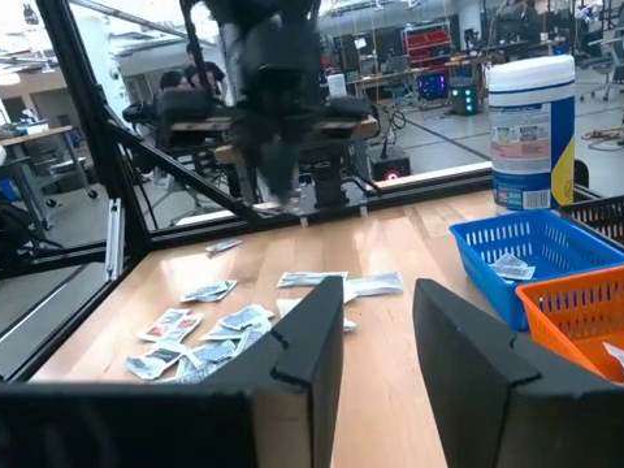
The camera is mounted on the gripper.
**Question:** Give the along-axis distance from the fingertip plane to the blue bin located at (532, 234). In cm, please.
**Answer:** 36.9

**Question:** Is the blue bin located at (532, 234) located at the right of the gripper, in this picture?
**Answer:** yes

